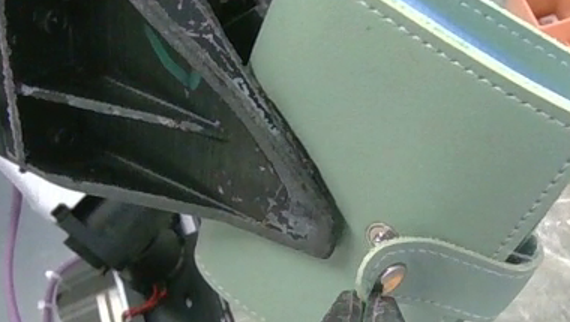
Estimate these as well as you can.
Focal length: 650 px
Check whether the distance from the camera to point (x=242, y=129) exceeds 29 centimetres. No.
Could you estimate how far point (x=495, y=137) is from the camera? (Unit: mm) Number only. 123
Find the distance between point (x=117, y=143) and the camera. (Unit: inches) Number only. 7.0
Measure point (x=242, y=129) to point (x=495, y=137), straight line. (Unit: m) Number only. 0.058
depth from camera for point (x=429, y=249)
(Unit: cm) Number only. 13.9
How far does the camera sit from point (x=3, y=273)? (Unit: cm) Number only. 69.4
